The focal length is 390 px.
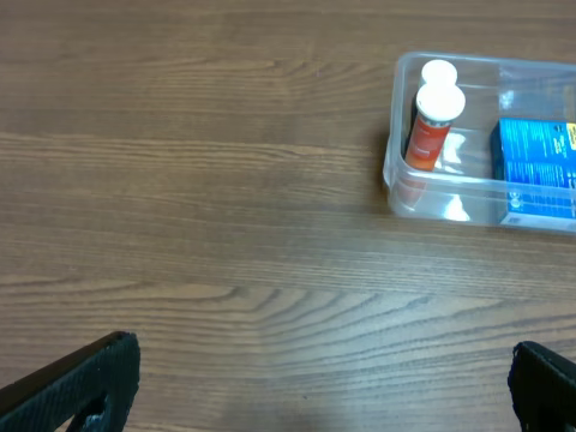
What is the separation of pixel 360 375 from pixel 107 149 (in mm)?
357

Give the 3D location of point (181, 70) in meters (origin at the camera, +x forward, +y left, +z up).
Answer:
(0.490, 0.129, 0.179)

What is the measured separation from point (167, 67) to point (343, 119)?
0.753 feet

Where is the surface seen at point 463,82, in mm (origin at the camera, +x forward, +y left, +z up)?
(361, -170, 129)

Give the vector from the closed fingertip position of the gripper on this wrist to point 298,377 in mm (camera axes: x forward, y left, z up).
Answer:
(242, -1, -106)

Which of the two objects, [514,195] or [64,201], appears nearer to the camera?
[514,195]

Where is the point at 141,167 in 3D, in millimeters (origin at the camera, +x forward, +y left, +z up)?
(437, 158, 53)

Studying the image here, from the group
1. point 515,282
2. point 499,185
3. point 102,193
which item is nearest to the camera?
point 499,185

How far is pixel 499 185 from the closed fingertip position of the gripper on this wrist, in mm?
258

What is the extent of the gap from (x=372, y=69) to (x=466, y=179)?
0.232 metres

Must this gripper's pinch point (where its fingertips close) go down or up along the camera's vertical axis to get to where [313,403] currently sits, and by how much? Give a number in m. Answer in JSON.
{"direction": "down", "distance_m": 0.125}

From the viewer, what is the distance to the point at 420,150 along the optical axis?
0.989 feet

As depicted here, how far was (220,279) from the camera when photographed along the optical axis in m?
0.379

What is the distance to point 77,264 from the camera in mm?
397

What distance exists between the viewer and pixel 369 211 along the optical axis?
1.290ft

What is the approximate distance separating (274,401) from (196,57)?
15.96 inches

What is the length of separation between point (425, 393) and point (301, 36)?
43.2cm

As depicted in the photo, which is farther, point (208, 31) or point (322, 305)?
point (208, 31)

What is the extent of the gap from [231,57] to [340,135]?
0.584ft

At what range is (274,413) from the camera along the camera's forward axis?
32.8cm

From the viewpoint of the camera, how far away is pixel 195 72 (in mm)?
487

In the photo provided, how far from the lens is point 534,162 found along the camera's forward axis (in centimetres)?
36.2

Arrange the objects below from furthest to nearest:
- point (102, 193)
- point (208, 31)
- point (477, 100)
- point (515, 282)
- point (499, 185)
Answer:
point (208, 31) → point (102, 193) → point (477, 100) → point (515, 282) → point (499, 185)

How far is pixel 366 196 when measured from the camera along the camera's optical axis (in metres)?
0.401

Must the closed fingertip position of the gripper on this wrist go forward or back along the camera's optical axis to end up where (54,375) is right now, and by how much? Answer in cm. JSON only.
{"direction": "back", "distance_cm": 2.2}

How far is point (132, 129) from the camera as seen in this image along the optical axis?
459 millimetres

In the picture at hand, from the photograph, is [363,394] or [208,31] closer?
[363,394]
